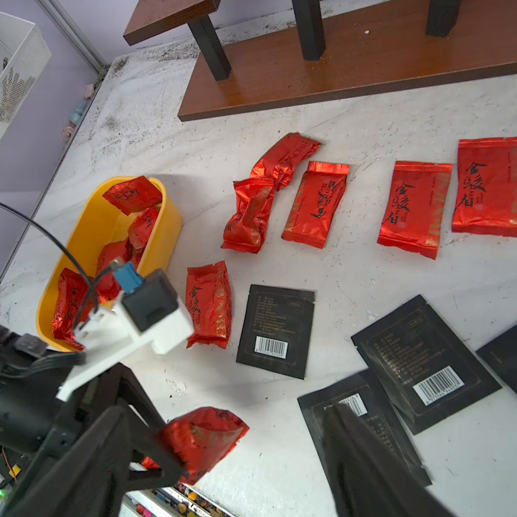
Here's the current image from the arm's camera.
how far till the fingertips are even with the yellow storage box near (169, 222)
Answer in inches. About 12.9 in.
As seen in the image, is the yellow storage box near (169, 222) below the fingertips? No.
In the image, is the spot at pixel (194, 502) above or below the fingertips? Below.
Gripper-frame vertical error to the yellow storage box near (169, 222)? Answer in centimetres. 6.5 cm down.
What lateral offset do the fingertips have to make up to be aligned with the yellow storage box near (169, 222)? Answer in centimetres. 7.8 cm left.
